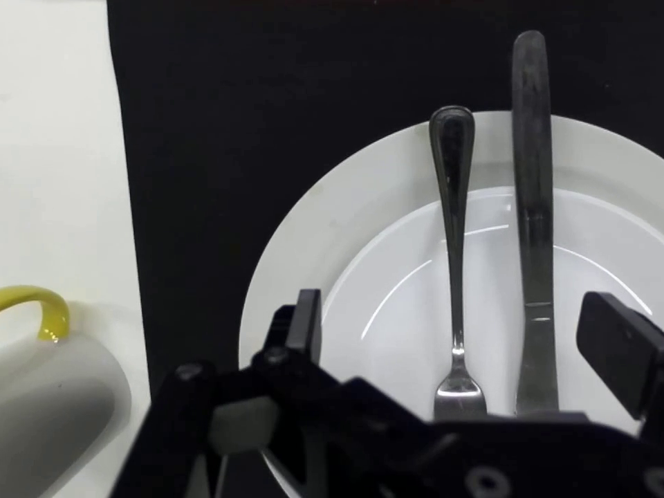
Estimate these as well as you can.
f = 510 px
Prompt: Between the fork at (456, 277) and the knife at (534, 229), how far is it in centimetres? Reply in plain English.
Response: roughly 4.2 centimeters

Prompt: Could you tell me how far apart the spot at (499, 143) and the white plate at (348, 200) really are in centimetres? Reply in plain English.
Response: It's about 7.2 centimeters.

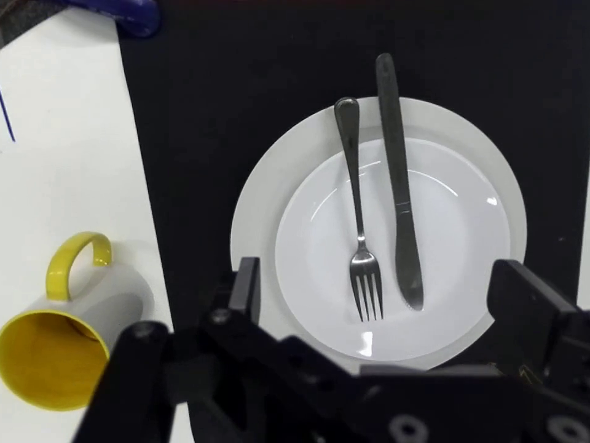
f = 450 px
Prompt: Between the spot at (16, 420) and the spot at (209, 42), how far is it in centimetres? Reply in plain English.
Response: roughly 40.4 centimeters

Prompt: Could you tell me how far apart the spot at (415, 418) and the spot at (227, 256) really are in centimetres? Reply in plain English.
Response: It's about 32.5 centimeters.

